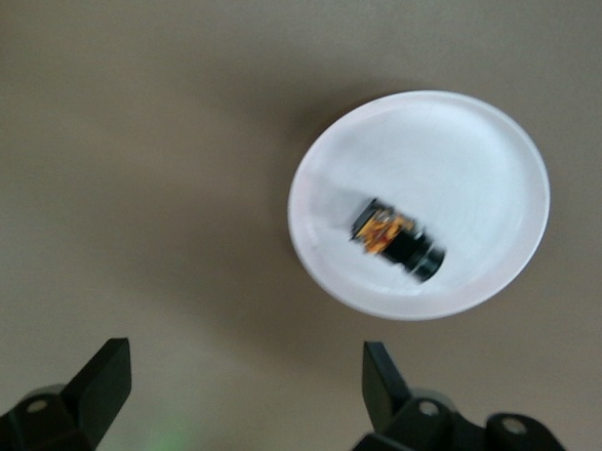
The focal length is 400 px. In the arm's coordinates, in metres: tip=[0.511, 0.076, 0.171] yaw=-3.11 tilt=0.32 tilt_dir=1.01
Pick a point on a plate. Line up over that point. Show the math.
Plate: at (441, 156)
Spot straight below the gripper: (297, 208)
Gap right in the picture ≈ 0.103 m
Gap up in the picture ≈ 0.043 m
Picture right, in the arm's axes = (cos(yaw), sin(yaw)) = (cos(-3.11), sin(-3.11)) = (-1.000, -0.032)
Picture up, in the arm's axes = (-sin(yaw), cos(yaw)) = (0.032, -1.000)
Move = gap right × picture right + gap up × picture up = 0.103 × (-1.000, -0.032) + 0.043 × (0.032, -1.000) = (-0.102, -0.046) m
Target = tip + move = (0.511, 0.076) + (-0.102, -0.046) = (0.409, 0.030) m
Distance to move = √((-0.102)² + (-0.046)²) = 0.112 m
Lined up already (within 0.02 m)? 0.112 ≥ 0.02, so no
